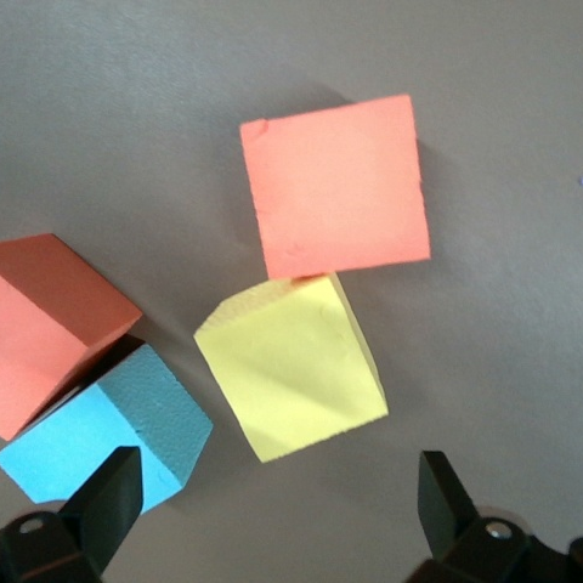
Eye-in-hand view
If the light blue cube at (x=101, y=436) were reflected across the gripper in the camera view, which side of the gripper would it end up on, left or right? Right
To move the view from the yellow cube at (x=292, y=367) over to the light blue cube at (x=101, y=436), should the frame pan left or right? Left
